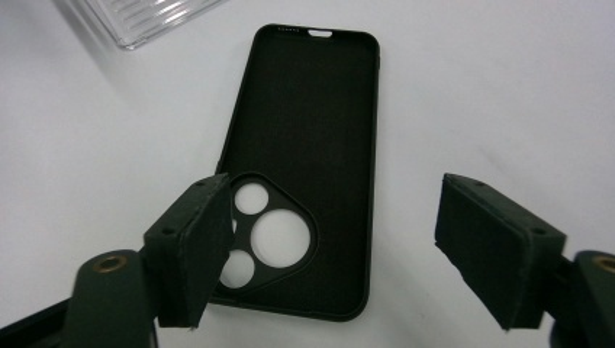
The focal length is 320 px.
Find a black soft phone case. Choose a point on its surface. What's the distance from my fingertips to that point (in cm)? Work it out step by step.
Where the fingertips would meet: at (331, 192), depth: about 11.2 cm
Black soft phone case: at (299, 147), depth: about 17.5 cm
Forward = object depth - fingertip depth = 17.5 - 11.2 = 6.3 cm
Right of the fingertips: about -1.3 cm
Down from the fingertips: about -2.1 cm
Total distance = sqrt(forward^2 + right^2 + down^2) = sqrt(6.3^2 + (-1.3)^2 + (-2.1)^2) = 6.8 cm
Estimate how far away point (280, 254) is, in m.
0.15
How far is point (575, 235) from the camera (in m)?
0.16
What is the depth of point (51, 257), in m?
0.15
